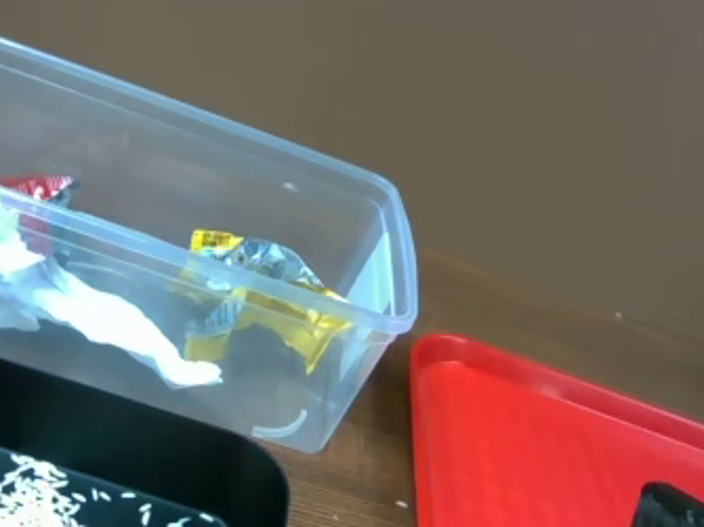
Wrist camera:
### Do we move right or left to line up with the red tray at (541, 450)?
right

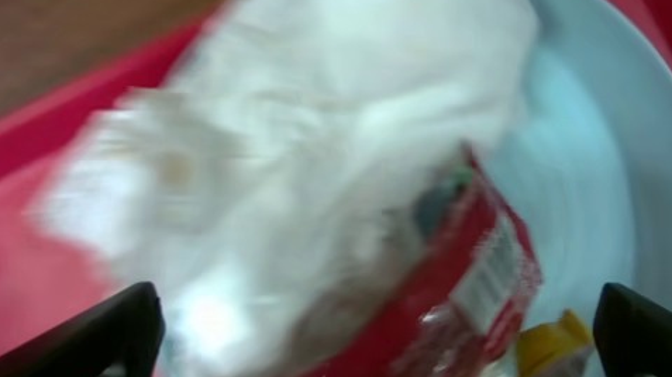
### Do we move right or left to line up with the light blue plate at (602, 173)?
right

